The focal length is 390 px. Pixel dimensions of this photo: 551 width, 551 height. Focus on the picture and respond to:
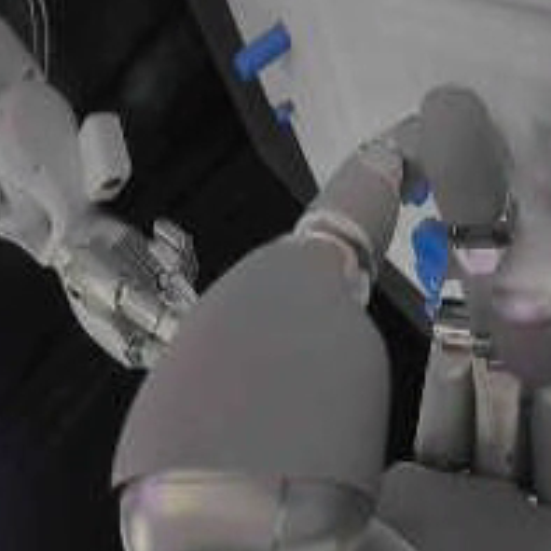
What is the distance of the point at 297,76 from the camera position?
0.252 metres

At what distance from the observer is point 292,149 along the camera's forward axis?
47.6 cm

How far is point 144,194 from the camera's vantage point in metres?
1.345

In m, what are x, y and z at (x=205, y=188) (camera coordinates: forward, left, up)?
(1.352, 0.249, 0.235)

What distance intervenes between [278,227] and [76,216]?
782mm

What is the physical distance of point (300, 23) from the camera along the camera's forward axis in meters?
0.206

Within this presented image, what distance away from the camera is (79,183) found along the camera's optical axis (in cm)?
29.2

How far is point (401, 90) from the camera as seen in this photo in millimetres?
164

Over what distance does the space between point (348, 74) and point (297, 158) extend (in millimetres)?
266

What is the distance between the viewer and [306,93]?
258mm

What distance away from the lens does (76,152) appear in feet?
0.974

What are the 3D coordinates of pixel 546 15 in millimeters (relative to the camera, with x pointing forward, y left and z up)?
(77, -70, 59)

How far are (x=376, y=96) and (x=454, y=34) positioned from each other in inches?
3.05

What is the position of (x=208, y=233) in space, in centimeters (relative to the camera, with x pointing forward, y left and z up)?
(120.4, 20.8, 10.1)

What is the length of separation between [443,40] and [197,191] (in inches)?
51.37

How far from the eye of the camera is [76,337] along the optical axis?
131.4cm

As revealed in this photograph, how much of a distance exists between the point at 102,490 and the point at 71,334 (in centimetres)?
55.4
